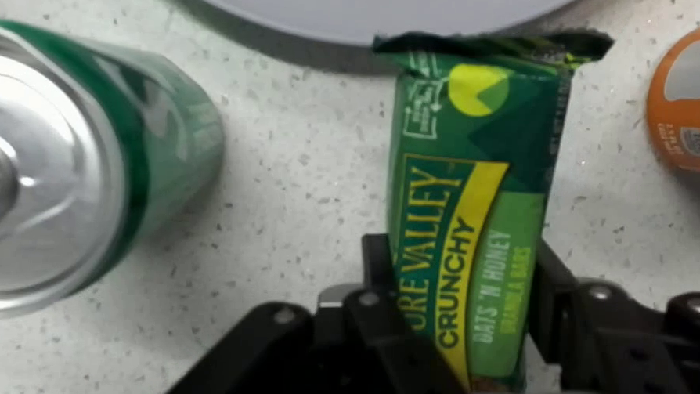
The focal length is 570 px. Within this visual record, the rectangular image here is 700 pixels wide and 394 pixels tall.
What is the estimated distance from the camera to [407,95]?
0.13 metres

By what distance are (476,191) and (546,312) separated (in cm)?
3.5

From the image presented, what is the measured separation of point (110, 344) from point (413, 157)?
0.15 metres

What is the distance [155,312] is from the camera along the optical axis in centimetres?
21.5

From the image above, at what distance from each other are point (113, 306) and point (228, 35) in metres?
0.11

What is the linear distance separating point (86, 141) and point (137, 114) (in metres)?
0.01

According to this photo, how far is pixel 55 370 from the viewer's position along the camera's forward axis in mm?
216

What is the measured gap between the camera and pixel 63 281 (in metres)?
0.11

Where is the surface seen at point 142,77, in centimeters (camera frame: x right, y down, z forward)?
(-4.8, -2.7, 13.2)

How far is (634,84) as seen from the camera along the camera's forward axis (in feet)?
0.70

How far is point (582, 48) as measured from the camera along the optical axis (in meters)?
0.13

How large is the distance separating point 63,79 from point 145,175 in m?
0.02

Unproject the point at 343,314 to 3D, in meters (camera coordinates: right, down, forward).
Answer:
(-0.002, 0.027, 0.129)

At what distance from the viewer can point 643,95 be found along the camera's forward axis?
214 mm

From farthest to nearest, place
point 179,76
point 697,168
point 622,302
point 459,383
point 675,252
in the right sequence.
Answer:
point 675,252 > point 697,168 > point 179,76 > point 622,302 > point 459,383

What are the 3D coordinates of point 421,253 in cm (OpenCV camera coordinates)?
(1.7, 1.4, 13.9)

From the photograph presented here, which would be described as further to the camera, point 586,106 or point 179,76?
point 586,106

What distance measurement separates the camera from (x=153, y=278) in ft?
0.70

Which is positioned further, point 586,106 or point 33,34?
point 586,106

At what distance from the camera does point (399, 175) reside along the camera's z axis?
13.6cm

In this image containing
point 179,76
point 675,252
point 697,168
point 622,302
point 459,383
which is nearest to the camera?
point 459,383

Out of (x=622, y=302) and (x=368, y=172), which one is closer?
(x=622, y=302)

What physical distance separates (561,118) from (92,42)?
107mm
